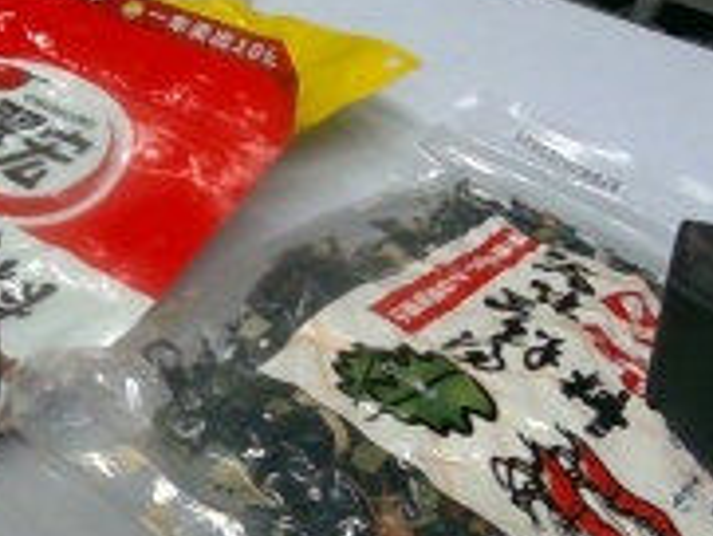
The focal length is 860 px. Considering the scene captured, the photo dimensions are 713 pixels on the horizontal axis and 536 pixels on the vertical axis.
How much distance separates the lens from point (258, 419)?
0.180m

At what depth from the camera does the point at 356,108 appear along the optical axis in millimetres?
360

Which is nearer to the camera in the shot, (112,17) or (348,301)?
(348,301)

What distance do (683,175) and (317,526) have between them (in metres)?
0.258

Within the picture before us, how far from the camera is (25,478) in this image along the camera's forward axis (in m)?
0.168

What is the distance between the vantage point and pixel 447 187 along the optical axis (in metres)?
0.310

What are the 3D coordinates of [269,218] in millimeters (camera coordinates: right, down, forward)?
(-30, -17, 288)

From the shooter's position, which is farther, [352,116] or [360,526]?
[352,116]

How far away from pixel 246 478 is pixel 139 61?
0.536ft

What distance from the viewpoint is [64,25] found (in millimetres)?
287

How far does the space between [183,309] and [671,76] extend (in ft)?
1.065

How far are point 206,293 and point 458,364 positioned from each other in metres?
0.063

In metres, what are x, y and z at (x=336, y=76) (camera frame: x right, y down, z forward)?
(-0.008, -0.073, 0.326)

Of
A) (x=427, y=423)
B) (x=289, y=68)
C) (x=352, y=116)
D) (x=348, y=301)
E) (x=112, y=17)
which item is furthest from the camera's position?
(x=352, y=116)

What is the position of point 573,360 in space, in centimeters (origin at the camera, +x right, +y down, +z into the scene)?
(5.1, 2.2, 21.7)

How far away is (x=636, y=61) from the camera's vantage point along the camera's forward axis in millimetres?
450

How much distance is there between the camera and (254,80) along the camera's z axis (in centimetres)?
27.1

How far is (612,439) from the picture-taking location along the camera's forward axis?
19.7cm

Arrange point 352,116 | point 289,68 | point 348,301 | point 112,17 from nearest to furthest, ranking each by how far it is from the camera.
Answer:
point 348,301
point 289,68
point 112,17
point 352,116

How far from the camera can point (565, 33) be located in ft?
1.519

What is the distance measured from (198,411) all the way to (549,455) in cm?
7.4

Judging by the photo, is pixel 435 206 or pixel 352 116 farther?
pixel 352 116

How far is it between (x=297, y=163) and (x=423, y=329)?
124mm
